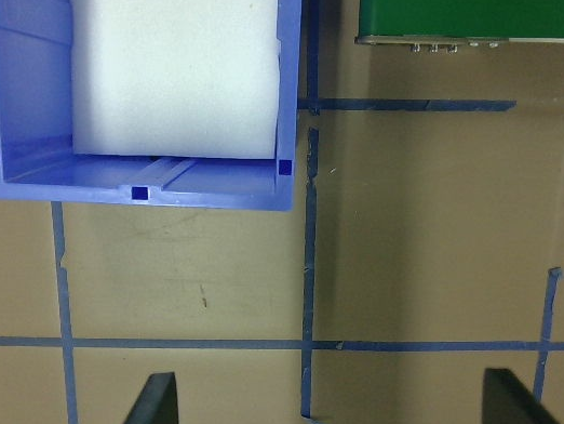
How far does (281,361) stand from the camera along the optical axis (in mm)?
516

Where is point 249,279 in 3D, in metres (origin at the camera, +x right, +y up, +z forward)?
(-0.032, -0.067, 0.495)

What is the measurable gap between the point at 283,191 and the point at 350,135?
14.6cm

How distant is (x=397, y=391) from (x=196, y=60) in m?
0.382

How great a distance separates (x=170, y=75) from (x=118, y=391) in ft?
1.081

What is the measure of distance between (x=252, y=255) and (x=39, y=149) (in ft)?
0.688

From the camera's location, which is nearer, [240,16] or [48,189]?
[48,189]

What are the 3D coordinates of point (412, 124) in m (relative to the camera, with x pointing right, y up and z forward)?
(0.119, 0.080, 0.455)

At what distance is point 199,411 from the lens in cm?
53.2

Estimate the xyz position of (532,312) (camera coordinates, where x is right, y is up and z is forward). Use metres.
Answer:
(0.250, -0.100, 0.498)

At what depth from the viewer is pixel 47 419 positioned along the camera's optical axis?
53.8 cm

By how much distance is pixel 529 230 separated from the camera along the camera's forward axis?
1.567 feet

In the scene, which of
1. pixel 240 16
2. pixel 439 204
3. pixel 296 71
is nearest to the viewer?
pixel 296 71

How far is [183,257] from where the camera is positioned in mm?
490

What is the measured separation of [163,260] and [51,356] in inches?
6.32

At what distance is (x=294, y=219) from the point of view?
0.478 meters

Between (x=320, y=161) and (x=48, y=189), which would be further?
(x=320, y=161)

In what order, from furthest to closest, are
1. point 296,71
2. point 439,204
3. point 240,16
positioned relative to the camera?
point 439,204 → point 240,16 → point 296,71

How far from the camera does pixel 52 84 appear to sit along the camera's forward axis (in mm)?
392

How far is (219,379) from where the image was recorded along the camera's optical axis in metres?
0.522

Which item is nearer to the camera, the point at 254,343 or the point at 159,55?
the point at 159,55

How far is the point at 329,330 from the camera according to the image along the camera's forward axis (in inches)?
19.95

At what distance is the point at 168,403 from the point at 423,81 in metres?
0.388
